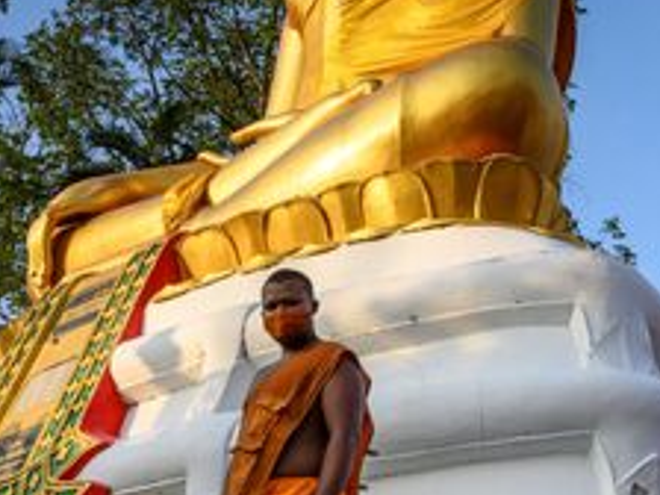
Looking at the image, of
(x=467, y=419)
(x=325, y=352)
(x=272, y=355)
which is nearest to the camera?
(x=325, y=352)

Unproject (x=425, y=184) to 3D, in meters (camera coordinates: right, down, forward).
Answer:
(0.35, -0.23, 4.66)

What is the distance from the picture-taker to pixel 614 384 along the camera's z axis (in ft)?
11.7

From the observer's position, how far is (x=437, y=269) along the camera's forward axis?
4.18 meters

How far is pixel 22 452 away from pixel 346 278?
1.40 m

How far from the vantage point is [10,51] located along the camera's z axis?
11115 mm

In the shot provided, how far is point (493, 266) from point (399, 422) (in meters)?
0.65

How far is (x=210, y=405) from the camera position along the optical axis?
427cm

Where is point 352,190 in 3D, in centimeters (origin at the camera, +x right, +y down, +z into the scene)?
(8, -21, 479)

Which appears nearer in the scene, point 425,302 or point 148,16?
point 425,302

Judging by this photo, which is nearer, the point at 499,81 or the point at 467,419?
the point at 467,419

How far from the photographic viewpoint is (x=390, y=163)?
16.0 ft

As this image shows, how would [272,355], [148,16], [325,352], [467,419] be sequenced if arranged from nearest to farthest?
[325,352] → [467,419] → [272,355] → [148,16]

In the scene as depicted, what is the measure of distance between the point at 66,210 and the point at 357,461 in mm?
3886

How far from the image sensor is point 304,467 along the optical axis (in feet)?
7.87

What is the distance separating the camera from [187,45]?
11.2 meters

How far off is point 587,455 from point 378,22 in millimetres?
3264

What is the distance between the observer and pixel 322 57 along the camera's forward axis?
6558 millimetres

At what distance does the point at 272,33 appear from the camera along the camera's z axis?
10714 mm

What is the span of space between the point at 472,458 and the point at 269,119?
2832 millimetres

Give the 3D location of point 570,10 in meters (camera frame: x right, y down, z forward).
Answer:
(1.26, -1.25, 6.68)

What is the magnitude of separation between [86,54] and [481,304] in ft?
26.7

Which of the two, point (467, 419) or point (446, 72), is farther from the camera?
point (446, 72)
